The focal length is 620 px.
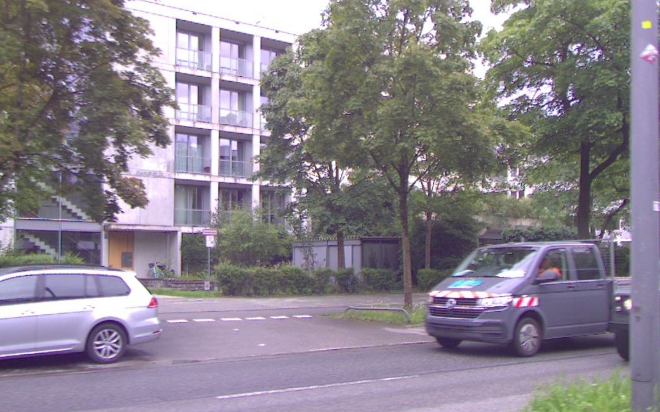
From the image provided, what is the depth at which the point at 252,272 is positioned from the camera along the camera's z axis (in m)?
22.2

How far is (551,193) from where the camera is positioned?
37.3m

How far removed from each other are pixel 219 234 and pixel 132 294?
19768mm

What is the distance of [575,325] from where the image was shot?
38.2ft

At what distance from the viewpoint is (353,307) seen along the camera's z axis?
55.9 ft

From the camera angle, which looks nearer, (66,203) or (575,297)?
(575,297)

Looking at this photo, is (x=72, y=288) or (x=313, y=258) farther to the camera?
(x=313, y=258)

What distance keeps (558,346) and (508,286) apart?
4.33ft

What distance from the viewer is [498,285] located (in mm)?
11343

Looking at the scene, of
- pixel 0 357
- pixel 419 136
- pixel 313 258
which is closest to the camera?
pixel 0 357

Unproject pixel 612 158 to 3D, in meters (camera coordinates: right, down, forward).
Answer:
(11.10, -1.75, 26.84)

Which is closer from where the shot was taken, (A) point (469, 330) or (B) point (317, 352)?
(B) point (317, 352)

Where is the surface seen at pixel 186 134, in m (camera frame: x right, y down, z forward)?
(-8.94, -4.27, 38.22)

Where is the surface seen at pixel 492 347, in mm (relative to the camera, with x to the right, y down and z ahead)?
(2800, 2394, 11294)

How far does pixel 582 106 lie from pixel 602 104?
1.74 ft

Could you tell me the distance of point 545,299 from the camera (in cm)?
1132

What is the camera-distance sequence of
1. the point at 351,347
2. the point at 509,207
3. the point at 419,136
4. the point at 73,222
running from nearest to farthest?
the point at 351,347, the point at 419,136, the point at 73,222, the point at 509,207

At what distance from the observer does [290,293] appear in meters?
21.2

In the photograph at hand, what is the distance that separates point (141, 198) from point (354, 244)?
2014cm

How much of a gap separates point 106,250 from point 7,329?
1047 inches

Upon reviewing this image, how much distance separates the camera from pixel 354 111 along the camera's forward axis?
16486 mm

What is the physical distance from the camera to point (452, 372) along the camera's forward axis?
8392 mm

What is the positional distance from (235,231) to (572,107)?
1432cm
